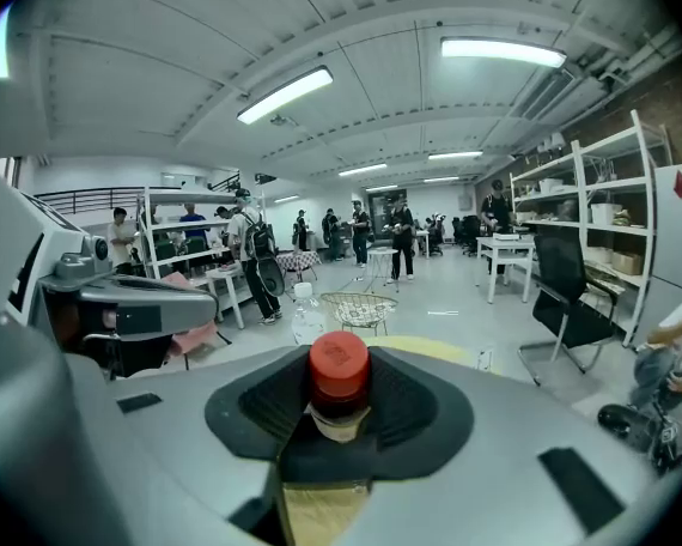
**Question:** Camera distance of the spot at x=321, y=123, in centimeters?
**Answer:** about 250.2 cm

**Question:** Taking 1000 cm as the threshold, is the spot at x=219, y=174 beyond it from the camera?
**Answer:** no

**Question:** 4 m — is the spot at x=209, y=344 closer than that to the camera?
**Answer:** yes

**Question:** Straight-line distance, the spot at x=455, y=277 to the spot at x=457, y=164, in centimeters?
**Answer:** about 367.6 cm

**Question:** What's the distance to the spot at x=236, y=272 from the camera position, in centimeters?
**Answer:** about 211.3 cm

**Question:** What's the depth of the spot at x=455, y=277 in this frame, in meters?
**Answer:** about 3.153 m

